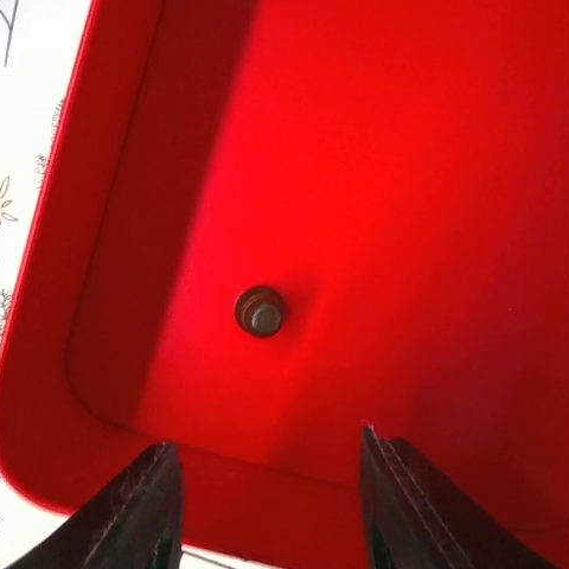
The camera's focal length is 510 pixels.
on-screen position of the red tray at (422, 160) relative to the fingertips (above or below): above
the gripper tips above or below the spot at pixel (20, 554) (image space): above
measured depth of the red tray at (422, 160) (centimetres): 16.1
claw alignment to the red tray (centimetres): 4.3 to the right; 3.9 up
